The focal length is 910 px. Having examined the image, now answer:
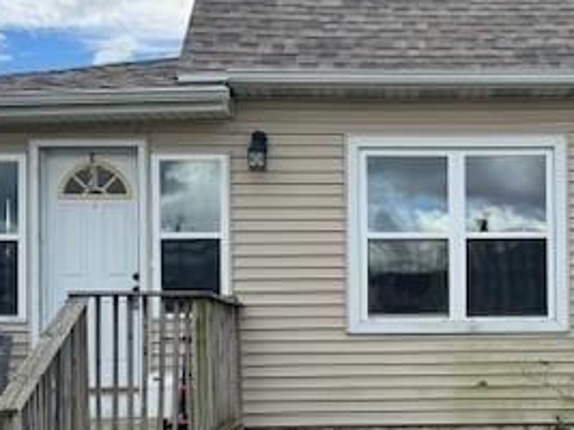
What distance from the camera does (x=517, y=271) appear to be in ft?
23.9

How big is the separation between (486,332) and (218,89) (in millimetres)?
2818

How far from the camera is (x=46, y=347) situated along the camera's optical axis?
5.36m

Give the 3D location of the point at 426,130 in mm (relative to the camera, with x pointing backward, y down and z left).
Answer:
(-7460, -686, -1139)

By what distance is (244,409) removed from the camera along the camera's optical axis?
7298mm

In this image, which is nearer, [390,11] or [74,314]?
[74,314]

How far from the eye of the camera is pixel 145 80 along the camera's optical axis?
25.1ft

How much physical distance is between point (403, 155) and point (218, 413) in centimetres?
259

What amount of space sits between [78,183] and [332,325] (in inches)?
92.0

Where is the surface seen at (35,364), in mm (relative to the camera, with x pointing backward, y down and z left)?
(-5185, 829, 1362)

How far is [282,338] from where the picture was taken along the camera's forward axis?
735cm

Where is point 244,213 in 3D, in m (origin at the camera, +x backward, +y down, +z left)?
(-7.48, 0.00, 0.33)

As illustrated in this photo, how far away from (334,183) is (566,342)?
7.49ft

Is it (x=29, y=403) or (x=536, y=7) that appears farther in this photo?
(x=536, y=7)

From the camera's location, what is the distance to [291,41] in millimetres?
7794

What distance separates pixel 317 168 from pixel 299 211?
0.37 m

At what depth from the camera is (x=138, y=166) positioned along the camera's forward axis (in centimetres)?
763

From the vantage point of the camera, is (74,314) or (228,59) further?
(228,59)

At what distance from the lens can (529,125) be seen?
7.38 m

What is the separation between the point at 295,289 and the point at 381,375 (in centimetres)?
98

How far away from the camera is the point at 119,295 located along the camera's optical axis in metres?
5.95
